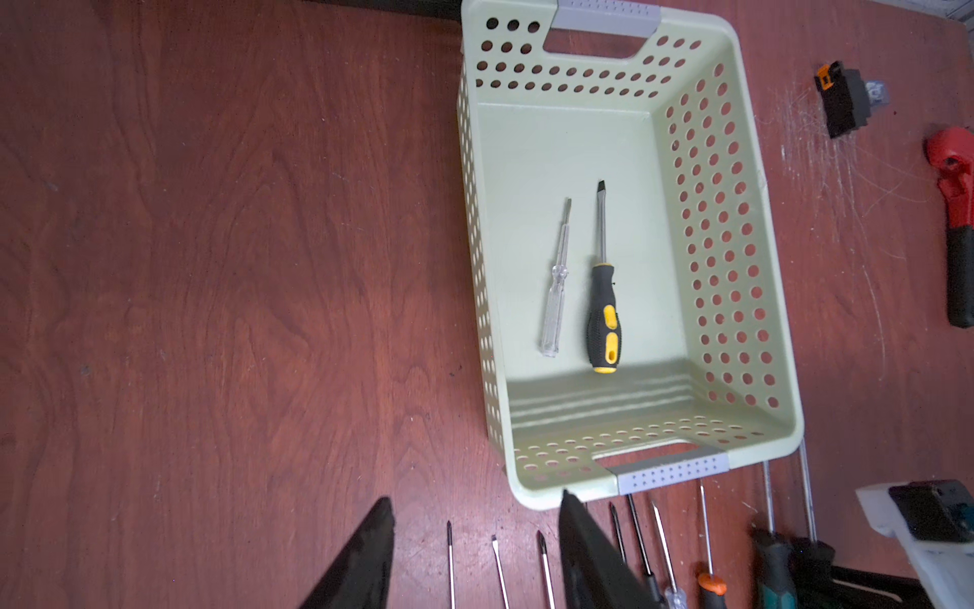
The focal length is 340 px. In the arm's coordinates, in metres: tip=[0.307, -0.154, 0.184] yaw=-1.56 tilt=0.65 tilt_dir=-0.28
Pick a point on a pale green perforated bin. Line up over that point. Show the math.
Pale green perforated bin: at (644, 123)
Going straight down, the gripper lands at: (434, 414)
Error right in the picture ≈ 0.198 m
Error up in the picture ≈ 0.249 m
Picture right, in the arm's axes = (cos(yaw), sin(yaw)) = (cos(-1.56), sin(-1.56)) = (0.011, -1.000)
Picture up, in the arm's axes = (-sin(yaw), cos(yaw)) = (1.000, 0.011)
Move = error right * picture right + error up * picture up = 0.198 * (0.011, -1.000) + 0.249 * (1.000, 0.011) = (0.251, -0.195) m
New position = tip + move = (0.307, -0.154) + (0.251, -0.195) = (0.558, -0.349) m
Distance to move = sqrt(0.251^2 + (-0.195)^2) = 0.318 m
Lined up before the move (within 0.02 m)? 0.318 >= 0.02, so no
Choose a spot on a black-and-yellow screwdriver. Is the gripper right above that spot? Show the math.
Black-and-yellow screwdriver: at (603, 337)
Going straight down, the gripper lands at: (434, 414)
Error right in the picture ≈ 0.131 m
Error up in the picture ≈ 0.055 m
Picture right, in the arm's axes = (cos(yaw), sin(yaw)) = (cos(-1.56), sin(-1.56)) = (0.011, -1.000)
Picture up, in the arm's axes = (-sin(yaw), cos(yaw)) = (1.000, 0.011)
Move = error right * picture right + error up * picture up = 0.131 * (0.011, -1.000) + 0.055 * (1.000, 0.011) = (0.056, -0.130) m
New position = tip + move = (0.307, -0.154) + (0.056, -0.130) = (0.363, -0.284) m
Distance to move = sqrt(0.056^2 + (-0.130)^2) = 0.142 m
Lined up (within 0.02 m)? 0.142 >= 0.02, so no
